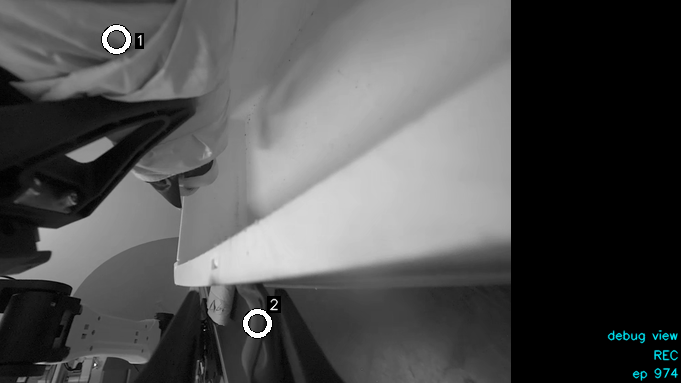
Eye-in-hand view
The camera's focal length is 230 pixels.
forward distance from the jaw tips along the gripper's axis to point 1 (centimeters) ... 0.7
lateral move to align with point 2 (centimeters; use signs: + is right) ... +1.0
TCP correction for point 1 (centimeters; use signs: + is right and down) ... [-3.1, -9.2]
